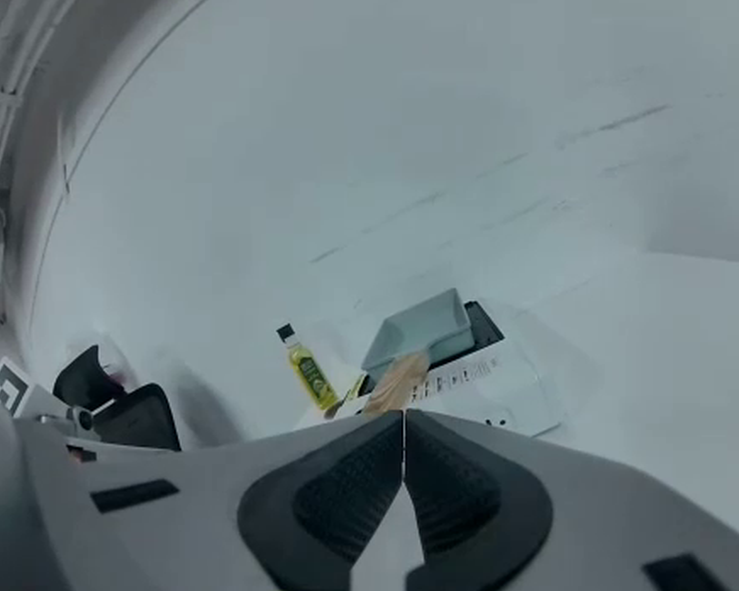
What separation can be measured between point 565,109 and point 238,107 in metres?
0.82

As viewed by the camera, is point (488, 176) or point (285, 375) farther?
point (285, 375)

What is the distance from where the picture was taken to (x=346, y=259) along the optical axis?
58.6 centimetres

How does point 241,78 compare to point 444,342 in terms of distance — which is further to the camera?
point 241,78

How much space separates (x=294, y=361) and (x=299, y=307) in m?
0.14

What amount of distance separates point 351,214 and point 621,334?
549 mm

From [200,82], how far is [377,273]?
82.4 cm

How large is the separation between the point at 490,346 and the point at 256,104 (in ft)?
2.54

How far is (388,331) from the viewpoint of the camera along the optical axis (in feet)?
1.58

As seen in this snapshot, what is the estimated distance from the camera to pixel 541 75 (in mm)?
382

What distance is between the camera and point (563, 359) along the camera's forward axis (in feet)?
0.96

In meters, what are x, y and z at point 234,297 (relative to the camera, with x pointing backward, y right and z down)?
(-0.692, -0.379, 0.007)

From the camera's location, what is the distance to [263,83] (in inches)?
21.51

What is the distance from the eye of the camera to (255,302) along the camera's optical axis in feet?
2.22

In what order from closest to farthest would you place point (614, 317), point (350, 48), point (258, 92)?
point (614, 317) < point (350, 48) < point (258, 92)

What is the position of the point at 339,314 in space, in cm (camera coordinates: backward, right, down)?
(-61.8, -7.2, 4.5)

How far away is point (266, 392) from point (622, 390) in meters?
0.81

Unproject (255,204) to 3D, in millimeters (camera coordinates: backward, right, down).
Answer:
(-618, -297, -230)

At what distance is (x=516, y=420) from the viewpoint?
21.2 cm

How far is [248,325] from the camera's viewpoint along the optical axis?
70.0 centimetres

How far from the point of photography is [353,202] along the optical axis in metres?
0.55

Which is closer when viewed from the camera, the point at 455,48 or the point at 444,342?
the point at 444,342

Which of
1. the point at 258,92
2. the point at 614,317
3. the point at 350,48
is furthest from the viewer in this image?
the point at 258,92
